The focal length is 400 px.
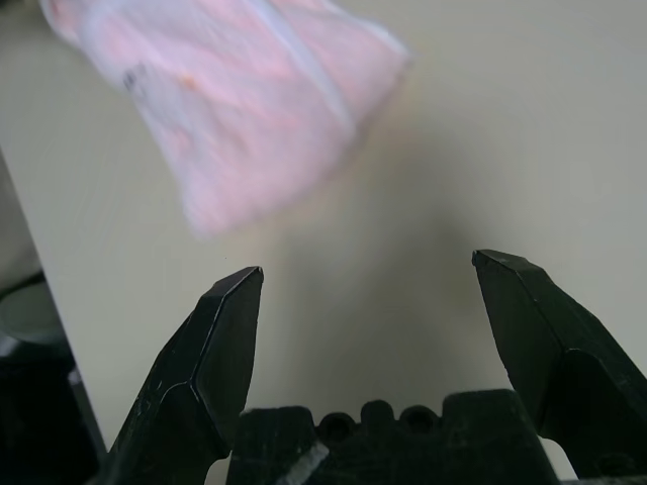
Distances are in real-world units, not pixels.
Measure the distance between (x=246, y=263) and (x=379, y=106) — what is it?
10.7 centimetres

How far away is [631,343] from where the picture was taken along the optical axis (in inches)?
5.86

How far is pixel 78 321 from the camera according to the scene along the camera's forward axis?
0.22 m

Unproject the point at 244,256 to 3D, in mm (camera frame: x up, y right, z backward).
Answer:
(-7, -38, -204)

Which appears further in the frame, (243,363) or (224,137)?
(224,137)

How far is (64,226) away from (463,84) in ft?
0.81

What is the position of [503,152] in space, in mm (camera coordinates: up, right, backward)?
(43, 89, -190)

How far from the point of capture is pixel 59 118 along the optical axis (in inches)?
11.27

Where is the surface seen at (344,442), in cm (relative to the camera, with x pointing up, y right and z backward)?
(-3.0, 0.4, -6.0)

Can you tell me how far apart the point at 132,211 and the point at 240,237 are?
0.07 m

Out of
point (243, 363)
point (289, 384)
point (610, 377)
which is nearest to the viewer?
point (610, 377)

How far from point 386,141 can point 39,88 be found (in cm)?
27.9

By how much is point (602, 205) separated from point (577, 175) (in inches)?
0.67

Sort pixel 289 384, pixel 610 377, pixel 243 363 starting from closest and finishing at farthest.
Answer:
1. pixel 610 377
2. pixel 243 363
3. pixel 289 384

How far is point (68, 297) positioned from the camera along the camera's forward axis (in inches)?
8.82

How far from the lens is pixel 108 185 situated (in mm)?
248

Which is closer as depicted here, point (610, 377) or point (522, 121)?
point (610, 377)

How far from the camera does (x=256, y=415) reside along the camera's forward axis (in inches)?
2.64

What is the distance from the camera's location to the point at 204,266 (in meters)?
0.21

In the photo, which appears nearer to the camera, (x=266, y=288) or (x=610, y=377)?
(x=610, y=377)

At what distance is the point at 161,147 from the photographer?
24.7cm

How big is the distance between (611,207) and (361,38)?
0.16 meters

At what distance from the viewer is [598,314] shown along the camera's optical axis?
0.15 meters
